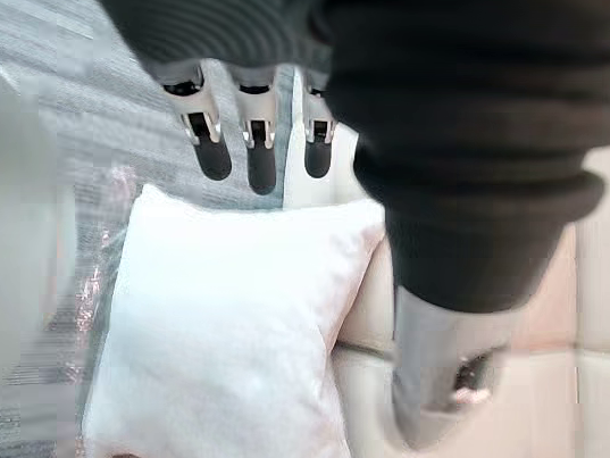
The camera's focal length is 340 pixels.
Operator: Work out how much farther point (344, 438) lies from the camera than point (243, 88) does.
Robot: 23.2 centimetres
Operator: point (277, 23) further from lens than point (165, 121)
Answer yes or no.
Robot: no
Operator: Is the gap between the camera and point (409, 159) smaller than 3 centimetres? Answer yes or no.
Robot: no
